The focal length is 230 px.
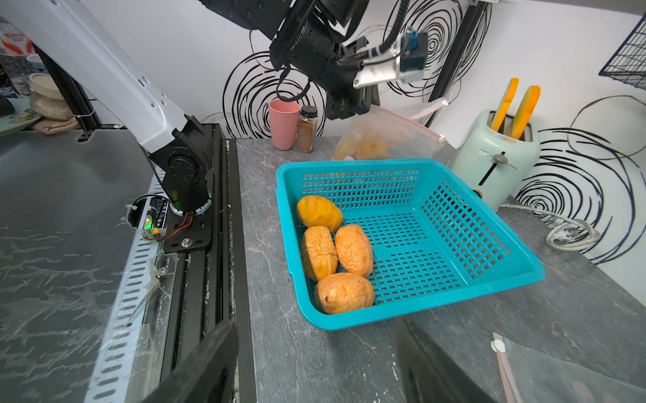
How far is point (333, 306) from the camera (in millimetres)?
283

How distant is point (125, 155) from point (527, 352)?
32.31 inches

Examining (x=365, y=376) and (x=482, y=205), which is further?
(x=482, y=205)

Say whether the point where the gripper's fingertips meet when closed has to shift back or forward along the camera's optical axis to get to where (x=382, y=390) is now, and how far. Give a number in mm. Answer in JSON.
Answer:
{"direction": "forward", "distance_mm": 184}

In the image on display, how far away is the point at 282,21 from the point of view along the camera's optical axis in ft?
0.79

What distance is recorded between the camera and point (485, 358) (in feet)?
1.05

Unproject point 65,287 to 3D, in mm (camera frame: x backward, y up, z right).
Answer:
(-307, -111, -343)

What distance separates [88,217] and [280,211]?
0.35 m

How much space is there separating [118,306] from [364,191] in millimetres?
425

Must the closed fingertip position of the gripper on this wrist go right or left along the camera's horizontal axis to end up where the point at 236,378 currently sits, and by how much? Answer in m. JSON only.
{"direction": "left", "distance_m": 0.097}

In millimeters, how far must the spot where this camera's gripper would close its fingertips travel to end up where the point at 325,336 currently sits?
250

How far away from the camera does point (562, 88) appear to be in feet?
1.70

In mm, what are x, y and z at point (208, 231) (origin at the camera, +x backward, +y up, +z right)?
(-391, -50, -188)

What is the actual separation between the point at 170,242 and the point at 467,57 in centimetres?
93.1

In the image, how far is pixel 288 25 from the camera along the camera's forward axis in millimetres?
255

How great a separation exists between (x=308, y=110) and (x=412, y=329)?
551 mm

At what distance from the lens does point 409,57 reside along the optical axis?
275 mm

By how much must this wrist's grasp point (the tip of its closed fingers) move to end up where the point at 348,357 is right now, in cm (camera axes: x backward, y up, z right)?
(-20.3, -14.3, 4.1)

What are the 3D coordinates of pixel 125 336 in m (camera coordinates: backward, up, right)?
(-0.279, -0.157, -0.237)

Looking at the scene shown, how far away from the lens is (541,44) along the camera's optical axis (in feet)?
1.79

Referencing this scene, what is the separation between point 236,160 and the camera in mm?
558

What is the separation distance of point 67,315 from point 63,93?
1.597ft

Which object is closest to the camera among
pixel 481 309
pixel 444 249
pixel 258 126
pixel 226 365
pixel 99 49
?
pixel 226 365

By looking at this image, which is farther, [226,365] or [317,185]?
[317,185]

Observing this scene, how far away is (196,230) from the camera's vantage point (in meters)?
0.39

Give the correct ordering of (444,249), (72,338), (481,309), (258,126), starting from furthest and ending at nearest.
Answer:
(258,126) → (444,249) → (481,309) → (72,338)

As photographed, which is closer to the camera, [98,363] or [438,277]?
[98,363]
